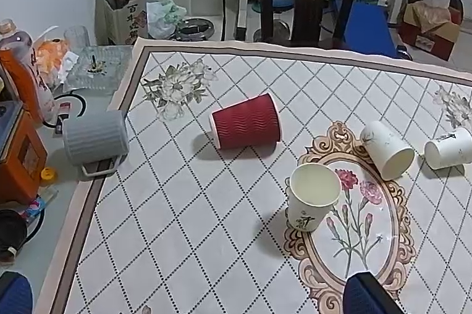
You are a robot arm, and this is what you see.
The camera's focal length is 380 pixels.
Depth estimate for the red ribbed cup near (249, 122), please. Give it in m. The depth is 0.606 m.
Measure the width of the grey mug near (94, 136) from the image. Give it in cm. It measures about 10.5 cm.
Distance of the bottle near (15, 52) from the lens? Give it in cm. Looks like 60.0 cm.
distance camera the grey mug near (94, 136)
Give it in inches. Its depth is about 23.8 in.
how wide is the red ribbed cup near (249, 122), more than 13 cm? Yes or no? No.
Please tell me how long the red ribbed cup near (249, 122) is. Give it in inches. I'd say 4.4 in.
